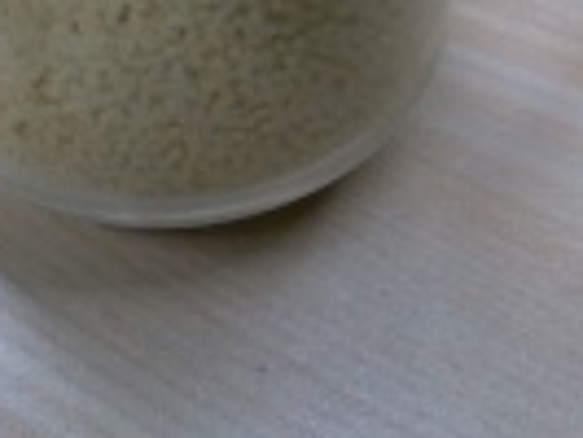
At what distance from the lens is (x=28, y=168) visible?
0.106m

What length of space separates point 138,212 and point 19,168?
14 millimetres

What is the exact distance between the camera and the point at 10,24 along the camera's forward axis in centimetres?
9.2

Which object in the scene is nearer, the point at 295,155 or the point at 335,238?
the point at 295,155

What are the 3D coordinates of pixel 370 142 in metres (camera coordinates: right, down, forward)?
(0.009, -0.009, 0.116)

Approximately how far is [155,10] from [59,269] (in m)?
0.044

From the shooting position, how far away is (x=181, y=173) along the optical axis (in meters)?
0.105

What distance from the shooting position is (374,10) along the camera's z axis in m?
0.099

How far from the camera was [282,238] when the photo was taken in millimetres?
128

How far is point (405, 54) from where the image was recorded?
0.111 m

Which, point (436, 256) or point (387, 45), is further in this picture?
point (436, 256)

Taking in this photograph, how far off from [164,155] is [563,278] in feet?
0.190

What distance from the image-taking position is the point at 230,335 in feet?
0.391

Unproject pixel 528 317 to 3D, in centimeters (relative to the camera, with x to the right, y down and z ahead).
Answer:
(3.0, 1.3, 12.6)

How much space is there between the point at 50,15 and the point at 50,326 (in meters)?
0.043

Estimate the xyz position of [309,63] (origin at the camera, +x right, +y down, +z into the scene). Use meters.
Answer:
(0.001, -0.016, 0.099)

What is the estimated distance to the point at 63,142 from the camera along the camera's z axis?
0.102 meters

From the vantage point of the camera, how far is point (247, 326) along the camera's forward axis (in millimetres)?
120

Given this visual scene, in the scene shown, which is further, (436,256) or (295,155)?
(436,256)
